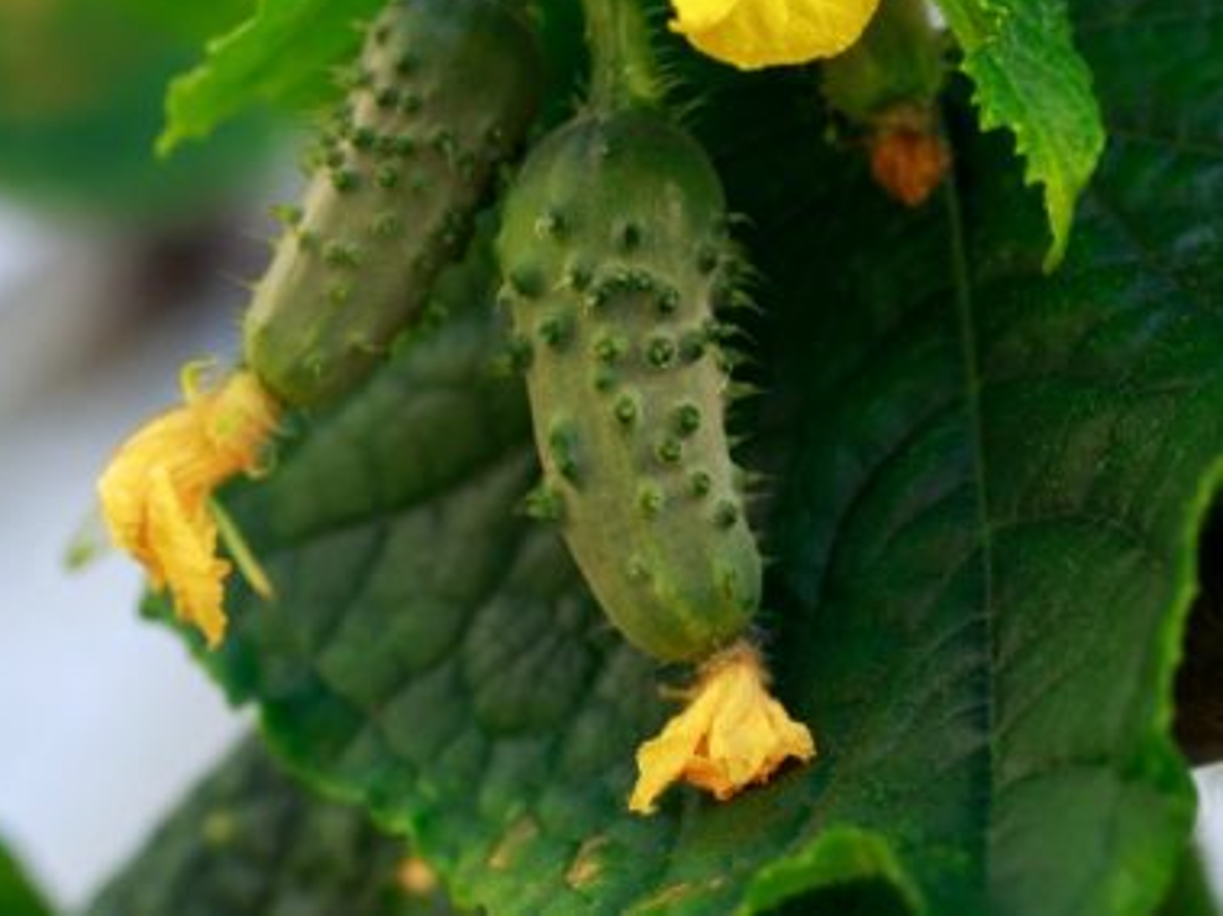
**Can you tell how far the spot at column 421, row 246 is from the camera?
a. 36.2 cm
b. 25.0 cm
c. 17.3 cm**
a.

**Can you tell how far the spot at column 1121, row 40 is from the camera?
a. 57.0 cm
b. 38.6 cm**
b.

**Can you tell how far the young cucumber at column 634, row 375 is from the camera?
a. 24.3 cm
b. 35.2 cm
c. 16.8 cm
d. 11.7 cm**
b.

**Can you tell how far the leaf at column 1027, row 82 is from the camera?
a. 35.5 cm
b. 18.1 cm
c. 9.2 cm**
a.

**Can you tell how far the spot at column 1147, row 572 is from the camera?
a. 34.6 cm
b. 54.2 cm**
a.

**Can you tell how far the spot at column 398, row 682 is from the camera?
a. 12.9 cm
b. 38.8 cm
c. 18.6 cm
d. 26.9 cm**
b.

